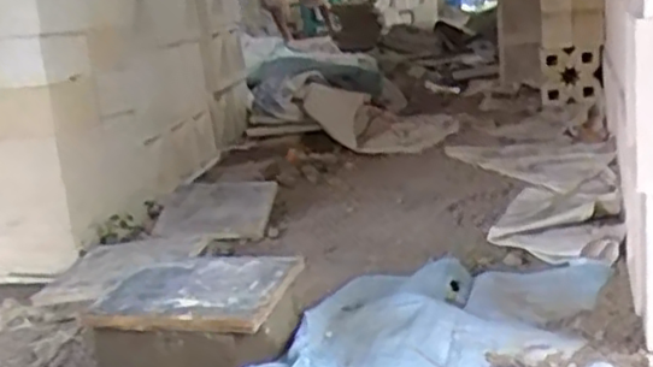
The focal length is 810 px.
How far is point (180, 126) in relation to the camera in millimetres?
2602

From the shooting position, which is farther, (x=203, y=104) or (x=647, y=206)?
(x=203, y=104)

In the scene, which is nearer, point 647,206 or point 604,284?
point 647,206

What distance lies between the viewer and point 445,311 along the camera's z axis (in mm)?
1219

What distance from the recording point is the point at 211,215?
1.900 metres

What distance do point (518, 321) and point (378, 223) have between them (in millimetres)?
711

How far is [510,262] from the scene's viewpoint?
1429 mm

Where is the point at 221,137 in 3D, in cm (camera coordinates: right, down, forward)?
(-38.5, -16.7, 295.9)

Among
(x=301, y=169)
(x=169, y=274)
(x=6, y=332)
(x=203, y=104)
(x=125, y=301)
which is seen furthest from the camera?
(x=203, y=104)

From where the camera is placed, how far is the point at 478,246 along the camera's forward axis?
1540 mm

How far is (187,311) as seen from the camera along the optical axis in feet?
3.390

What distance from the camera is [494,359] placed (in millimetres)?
1061

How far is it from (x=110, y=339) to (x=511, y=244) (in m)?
0.784

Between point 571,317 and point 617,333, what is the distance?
8.6 cm

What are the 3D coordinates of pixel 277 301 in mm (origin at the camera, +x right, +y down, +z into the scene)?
(-67, 161, 1107)

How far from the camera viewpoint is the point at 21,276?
1685 mm

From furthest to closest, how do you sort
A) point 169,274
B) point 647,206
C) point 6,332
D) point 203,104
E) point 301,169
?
point 203,104
point 301,169
point 6,332
point 169,274
point 647,206

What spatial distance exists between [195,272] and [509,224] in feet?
2.444

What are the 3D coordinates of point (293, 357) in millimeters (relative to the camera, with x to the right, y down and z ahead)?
(-44, 230, 1067)

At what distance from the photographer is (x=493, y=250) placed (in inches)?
58.42

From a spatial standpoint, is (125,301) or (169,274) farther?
(169,274)

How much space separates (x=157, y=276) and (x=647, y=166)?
27.18 inches

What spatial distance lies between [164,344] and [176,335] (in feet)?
0.089
